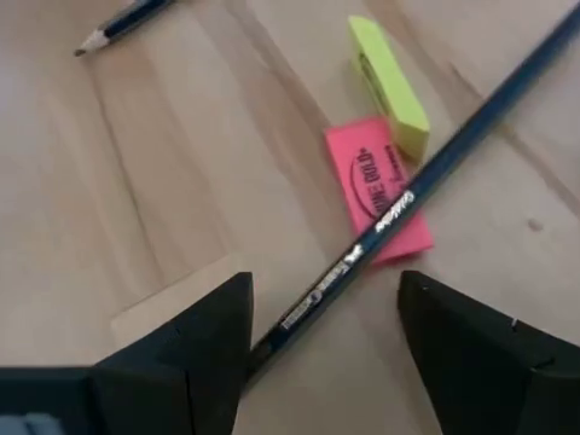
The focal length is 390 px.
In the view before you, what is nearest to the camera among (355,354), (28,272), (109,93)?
(355,354)

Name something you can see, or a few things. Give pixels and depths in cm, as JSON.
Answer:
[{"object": "flat pink eraser", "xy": [375, 191], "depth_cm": 12.0}, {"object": "narrow yellow eraser", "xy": [387, 82], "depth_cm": 12.0}, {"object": "slim dark-blue pencil", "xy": [433, 181], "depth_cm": 11.9}]

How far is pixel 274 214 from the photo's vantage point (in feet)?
0.421

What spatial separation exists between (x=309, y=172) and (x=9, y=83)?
14.4 centimetres

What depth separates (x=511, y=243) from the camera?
113 mm

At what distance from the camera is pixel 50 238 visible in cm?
14.0

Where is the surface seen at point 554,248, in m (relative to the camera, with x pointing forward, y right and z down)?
(0.110, 0.075, 0.009)

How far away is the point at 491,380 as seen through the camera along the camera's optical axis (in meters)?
0.066

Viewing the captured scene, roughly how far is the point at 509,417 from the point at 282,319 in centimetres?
6.4

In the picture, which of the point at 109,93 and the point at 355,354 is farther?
the point at 109,93

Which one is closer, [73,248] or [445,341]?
[445,341]

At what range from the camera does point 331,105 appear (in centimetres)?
14.0

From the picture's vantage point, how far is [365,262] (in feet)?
0.375

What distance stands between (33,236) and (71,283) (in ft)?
0.087

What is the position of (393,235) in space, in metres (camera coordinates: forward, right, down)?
(0.115, 0.030, 0.005)

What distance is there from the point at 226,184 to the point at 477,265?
0.083 meters

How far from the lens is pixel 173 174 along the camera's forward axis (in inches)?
5.53

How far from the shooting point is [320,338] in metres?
0.112
